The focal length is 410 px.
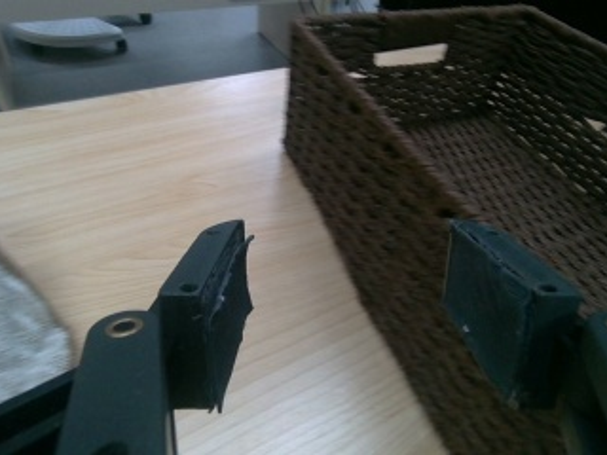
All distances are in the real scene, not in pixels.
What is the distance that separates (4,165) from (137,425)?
0.391m

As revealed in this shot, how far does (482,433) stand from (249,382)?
12.6 cm

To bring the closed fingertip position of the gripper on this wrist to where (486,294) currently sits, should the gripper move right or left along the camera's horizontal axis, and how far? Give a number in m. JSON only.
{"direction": "right", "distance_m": 0.027}

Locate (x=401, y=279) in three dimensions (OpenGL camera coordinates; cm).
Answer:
(5.7, -3.0, -24.0)

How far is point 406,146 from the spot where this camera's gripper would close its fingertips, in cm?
12.3

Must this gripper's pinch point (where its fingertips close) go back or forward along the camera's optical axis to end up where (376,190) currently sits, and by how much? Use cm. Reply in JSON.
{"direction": "forward", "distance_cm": 13.6}

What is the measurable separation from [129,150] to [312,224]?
0.187 meters

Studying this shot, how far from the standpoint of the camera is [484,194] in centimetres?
36.3

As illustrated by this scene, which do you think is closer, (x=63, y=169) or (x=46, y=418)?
(x=46, y=418)

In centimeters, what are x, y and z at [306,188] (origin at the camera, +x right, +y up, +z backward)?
(0.2, 3.4, -36.1)

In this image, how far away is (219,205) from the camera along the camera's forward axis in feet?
1.117

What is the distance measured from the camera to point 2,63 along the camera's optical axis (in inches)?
57.61

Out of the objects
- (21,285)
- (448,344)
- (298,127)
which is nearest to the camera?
(448,344)

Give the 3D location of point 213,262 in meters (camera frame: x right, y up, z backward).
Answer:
(-0.017, -0.007, -0.079)

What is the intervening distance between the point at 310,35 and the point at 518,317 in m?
0.282

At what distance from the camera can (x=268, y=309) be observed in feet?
0.903

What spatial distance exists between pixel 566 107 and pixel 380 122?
0.254 meters

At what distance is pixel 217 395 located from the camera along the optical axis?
0.076 meters

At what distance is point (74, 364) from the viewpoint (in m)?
0.236

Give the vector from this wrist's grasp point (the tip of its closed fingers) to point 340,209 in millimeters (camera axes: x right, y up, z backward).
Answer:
(17, 21, -188)

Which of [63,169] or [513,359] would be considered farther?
[63,169]

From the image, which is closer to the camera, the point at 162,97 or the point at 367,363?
the point at 367,363

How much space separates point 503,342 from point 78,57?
202.9 centimetres

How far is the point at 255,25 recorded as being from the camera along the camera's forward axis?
6.950 feet

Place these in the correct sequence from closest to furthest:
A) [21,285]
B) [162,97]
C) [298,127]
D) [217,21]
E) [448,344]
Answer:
[448,344] → [21,285] → [298,127] → [162,97] → [217,21]

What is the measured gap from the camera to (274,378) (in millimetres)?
243

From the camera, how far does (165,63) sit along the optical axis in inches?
68.41
